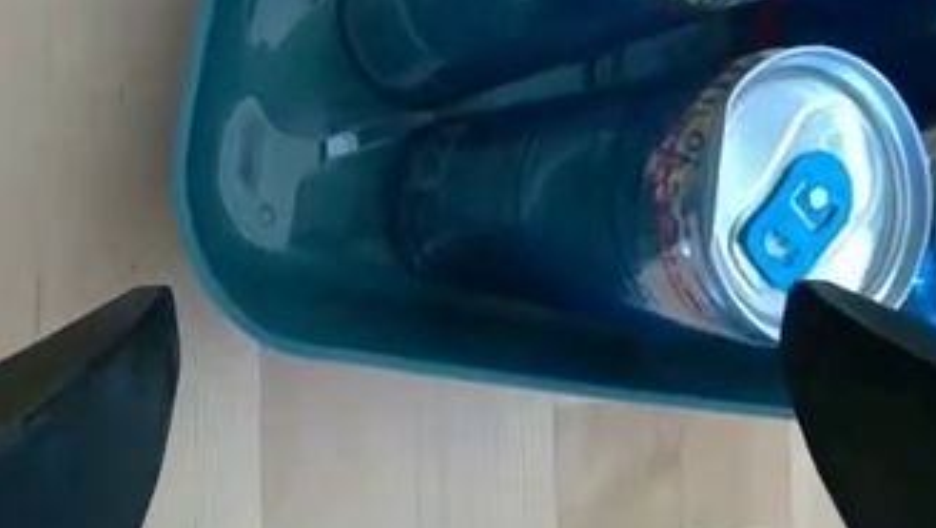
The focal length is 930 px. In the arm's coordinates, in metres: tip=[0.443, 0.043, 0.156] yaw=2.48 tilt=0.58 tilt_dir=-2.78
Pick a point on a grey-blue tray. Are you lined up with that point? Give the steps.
Grey-blue tray: pixel (241, 215)
Where the gripper would land: (314, 321)
Gap right in the picture ≈ -0.007 m
Gap up in the picture ≈ 0.028 m
Picture right, in the arm's axes = (cos(yaw), sin(yaw)) = (cos(2.48), sin(2.48)) = (-0.789, 0.614)
Picture up, in the arm's axes = (-sin(yaw), cos(yaw)) = (-0.614, -0.789)
Move = gap right × picture right + gap up × picture up = -0.007 × (-0.789, 0.614) + 0.028 × (-0.614, -0.789) = (-0.012, -0.026) m
Target = tip + move = (0.443, 0.043) + (-0.012, -0.026) = (0.431, 0.017) m
Distance to move = √((-0.012)² + (-0.026)²) = 0.029 m
Lined up (within 0.02 m)? 0.029 ≥ 0.02, so no
